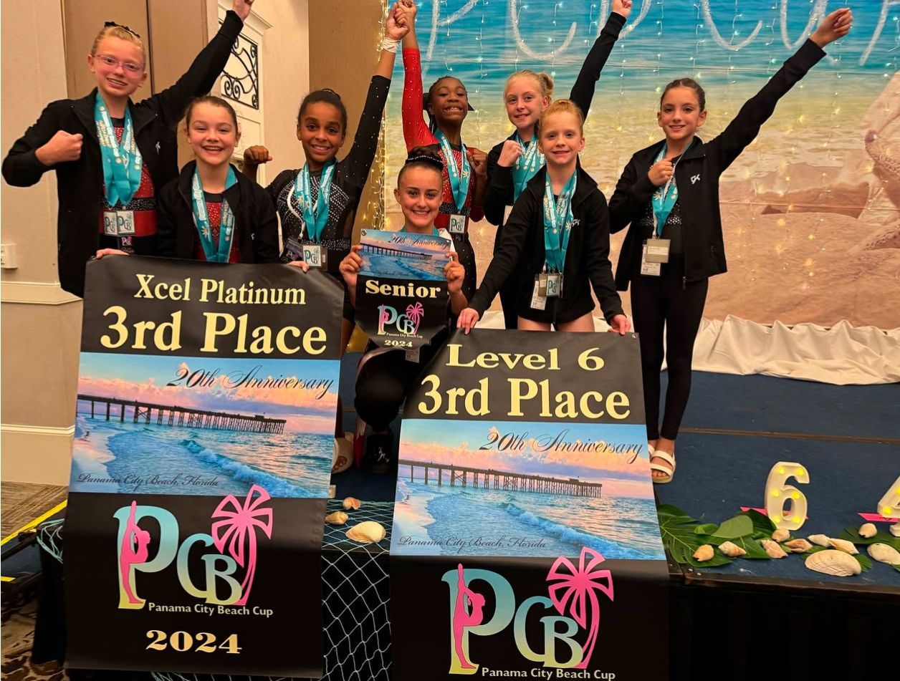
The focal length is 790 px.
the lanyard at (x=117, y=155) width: 12 cm.
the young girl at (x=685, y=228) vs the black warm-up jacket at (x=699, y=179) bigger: The young girl.
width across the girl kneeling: 35 cm.
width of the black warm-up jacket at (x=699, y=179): 49 cm.
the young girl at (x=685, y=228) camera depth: 268 cm.
